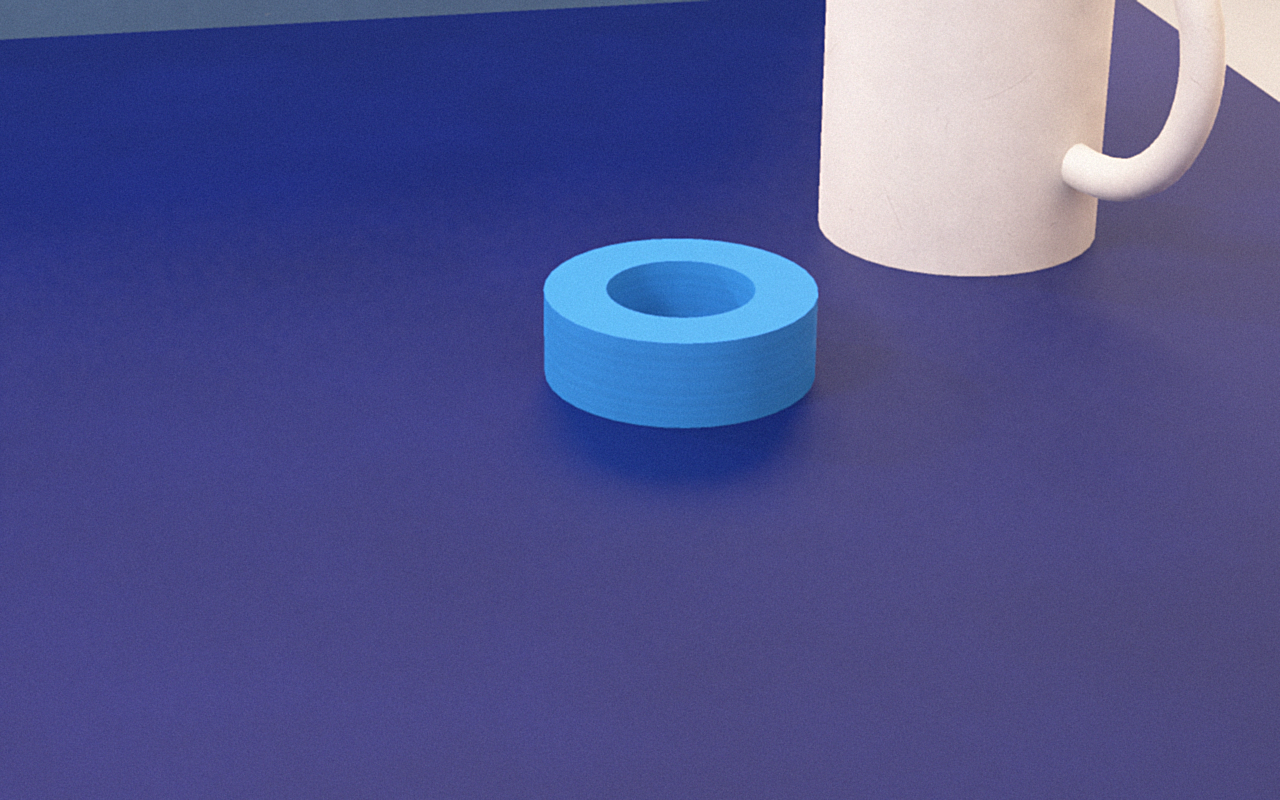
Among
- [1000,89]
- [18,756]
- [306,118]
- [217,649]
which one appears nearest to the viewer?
[18,756]

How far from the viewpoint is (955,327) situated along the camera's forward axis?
573 millimetres

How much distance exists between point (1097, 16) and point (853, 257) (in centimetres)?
8.0

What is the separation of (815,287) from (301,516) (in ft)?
0.41

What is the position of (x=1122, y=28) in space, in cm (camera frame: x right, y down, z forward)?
(14.9, -11.5, 78.7)

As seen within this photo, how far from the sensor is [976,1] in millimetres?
573

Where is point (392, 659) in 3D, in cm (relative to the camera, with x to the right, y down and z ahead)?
(-4.3, 4.5, 44.0)

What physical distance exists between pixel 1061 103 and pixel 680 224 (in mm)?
100

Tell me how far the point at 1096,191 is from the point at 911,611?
0.562 feet

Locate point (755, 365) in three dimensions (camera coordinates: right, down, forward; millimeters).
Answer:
(24, -7, 524)

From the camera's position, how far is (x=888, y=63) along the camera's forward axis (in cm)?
58.7

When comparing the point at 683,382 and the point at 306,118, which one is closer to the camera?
the point at 683,382

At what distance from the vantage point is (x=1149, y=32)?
783 mm

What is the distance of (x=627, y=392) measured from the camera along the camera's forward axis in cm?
52.4

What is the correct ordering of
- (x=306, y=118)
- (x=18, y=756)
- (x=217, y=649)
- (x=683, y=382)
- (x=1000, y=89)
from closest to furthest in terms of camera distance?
(x=18, y=756)
(x=217, y=649)
(x=683, y=382)
(x=1000, y=89)
(x=306, y=118)

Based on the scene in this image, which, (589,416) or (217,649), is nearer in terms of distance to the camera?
(217,649)

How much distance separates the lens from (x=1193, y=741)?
1.370 feet

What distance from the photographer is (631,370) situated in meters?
0.52

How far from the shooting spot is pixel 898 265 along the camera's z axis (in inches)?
23.83

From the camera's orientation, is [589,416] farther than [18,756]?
Yes

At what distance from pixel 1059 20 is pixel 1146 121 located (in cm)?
13.4

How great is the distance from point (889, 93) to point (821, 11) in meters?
0.22

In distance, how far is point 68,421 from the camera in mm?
526
